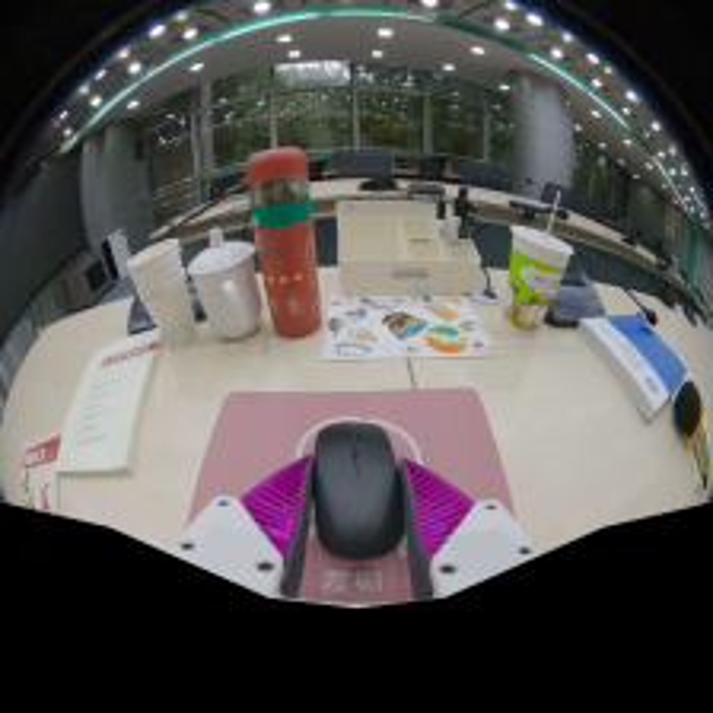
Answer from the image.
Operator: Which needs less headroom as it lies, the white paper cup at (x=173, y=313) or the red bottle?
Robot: The white paper cup
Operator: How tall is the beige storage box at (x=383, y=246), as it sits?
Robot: 11.3 cm
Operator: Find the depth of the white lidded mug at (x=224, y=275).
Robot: 27.6 cm
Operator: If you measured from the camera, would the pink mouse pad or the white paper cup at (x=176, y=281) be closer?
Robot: The pink mouse pad
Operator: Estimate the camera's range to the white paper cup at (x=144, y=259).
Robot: 24.8 cm
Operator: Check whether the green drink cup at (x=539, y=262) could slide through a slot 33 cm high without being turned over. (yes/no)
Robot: Yes
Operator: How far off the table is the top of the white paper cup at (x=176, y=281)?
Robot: 10.4 cm
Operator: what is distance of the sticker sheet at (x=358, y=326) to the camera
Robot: 35.7 cm
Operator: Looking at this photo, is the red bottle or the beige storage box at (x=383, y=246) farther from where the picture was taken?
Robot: The beige storage box
